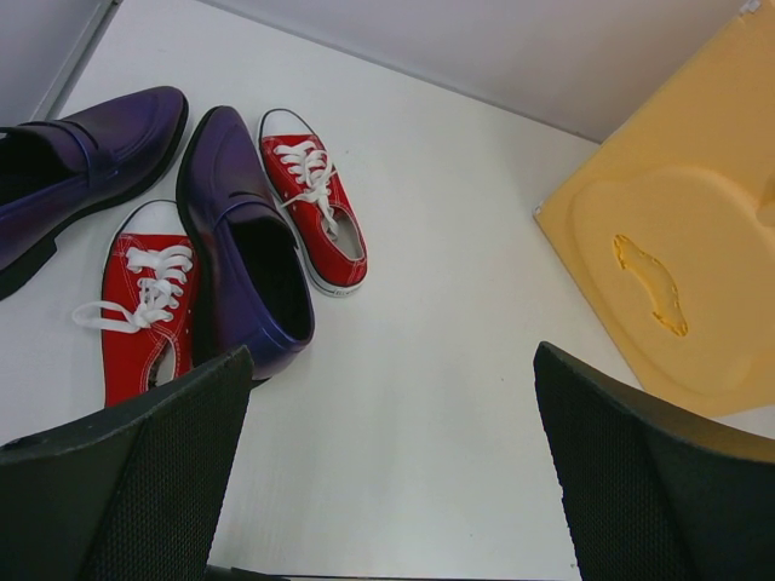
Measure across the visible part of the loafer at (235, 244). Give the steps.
Real span ~ 9.6 cm
Edges: (195, 249), (293, 237)
Apparent span = sqrt((293 - 195)**2 + (249 - 237)**2) = 99 px
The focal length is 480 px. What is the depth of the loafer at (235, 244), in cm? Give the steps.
Depth = focal length * real span / apparent span = 480 * 9.6 / 99 = 46.5 cm
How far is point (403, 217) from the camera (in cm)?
62.8
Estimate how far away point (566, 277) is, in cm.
68.6
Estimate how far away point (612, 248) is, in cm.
63.6
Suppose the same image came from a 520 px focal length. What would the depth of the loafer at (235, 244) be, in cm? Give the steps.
Depth = focal length * real span / apparent span = 520 * 9.6 / 99 = 50.4 cm
